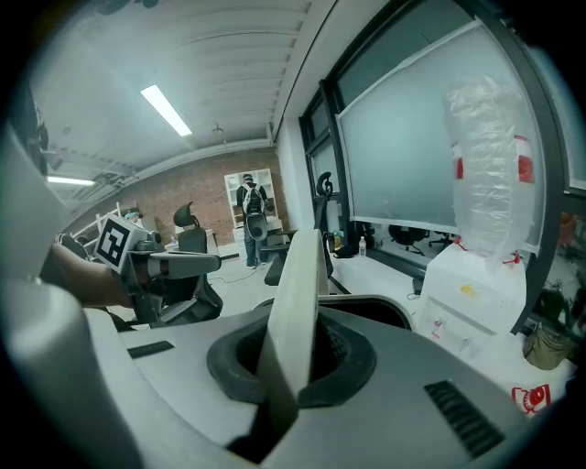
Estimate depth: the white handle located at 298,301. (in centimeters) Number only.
7.6

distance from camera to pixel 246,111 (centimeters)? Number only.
195.8

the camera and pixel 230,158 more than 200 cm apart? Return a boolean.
True

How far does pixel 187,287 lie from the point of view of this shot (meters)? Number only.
0.195

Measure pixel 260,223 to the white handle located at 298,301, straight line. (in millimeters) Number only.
2271

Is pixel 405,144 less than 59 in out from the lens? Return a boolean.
True

